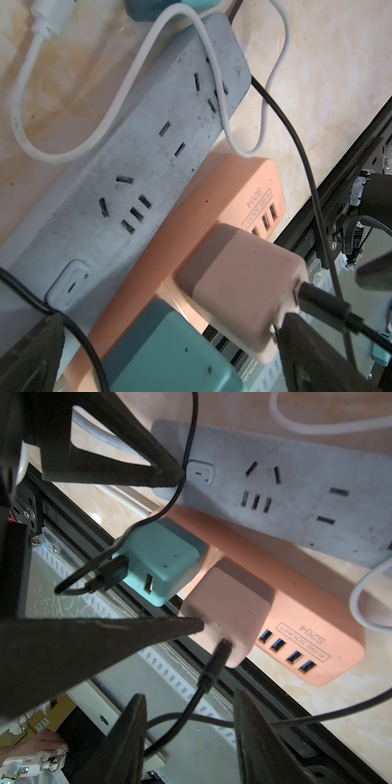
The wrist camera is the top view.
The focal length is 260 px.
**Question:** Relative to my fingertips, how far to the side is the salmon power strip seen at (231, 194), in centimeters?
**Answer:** From here, 3.8 centimeters to the right.

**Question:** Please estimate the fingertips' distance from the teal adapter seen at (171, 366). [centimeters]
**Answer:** 1.0 centimeters.

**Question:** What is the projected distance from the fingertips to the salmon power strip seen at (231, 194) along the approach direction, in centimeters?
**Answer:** 7.0 centimeters forward.

